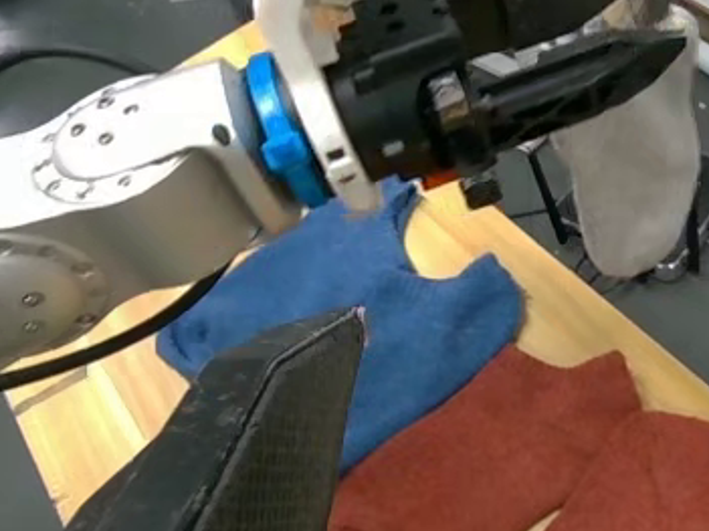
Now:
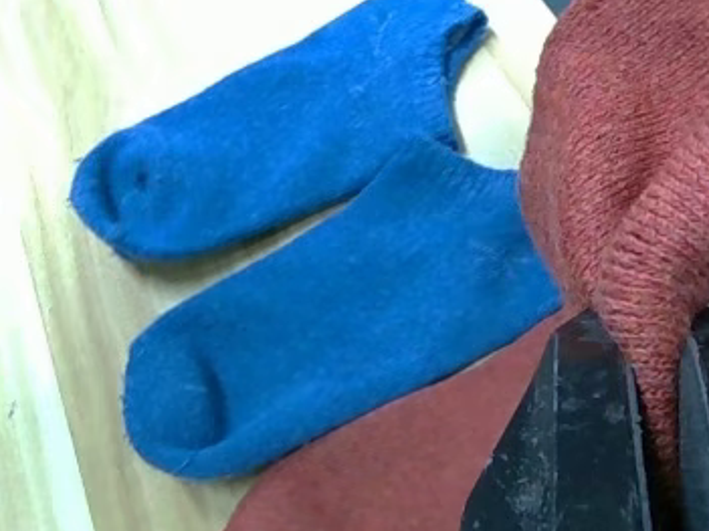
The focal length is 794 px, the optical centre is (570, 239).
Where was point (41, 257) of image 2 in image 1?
[139, 399]
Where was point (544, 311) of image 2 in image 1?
[488, 356]
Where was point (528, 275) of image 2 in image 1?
[474, 339]
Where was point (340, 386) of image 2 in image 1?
[366, 428]
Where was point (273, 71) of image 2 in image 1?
[280, 248]
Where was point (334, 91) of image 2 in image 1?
[324, 253]
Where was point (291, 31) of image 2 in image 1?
hidden
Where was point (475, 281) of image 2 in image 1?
[440, 348]
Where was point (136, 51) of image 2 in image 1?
hidden
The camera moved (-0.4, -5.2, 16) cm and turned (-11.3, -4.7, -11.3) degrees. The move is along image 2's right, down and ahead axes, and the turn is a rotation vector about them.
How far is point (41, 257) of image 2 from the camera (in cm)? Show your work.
Same point in image 1: (139, 399)
Lens distortion: too large to triangulate
Depth by eye ≈ 30.5 cm
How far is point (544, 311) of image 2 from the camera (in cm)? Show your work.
Same point in image 1: (488, 356)
Lens distortion: small
Corrected for the turn = (488, 356) rotated by (11.3, 4.7, 11.3) degrees = (548, 188)
Disparity in y = 188 - 311 = -123 px
Pixels from centre = 188 - 239 = -51 px
Depth = (focal length · move down - pixels from centre · move ahead) / disparity = (794 · (-5.2) - (-51) · 16) / (-123) = (-4128.8 - (-816)) / (-123) = -3312.8 / (-123) = 26.9 cm
